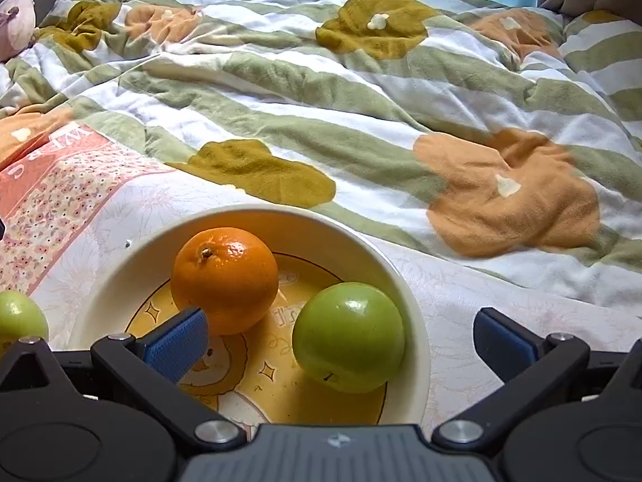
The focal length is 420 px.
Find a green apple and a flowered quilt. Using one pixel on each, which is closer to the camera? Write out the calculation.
Green apple: pixel (348, 338), depth ≈ 18.4 cm
Flowered quilt: pixel (530, 147), depth ≈ 59.7 cm
Depths: 18.4 < 59.7
Closer to the camera: green apple
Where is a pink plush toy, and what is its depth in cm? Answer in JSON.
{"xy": [4, 32], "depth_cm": 76.8}
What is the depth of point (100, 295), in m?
0.224
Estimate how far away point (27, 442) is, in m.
0.043
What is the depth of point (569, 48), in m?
0.824
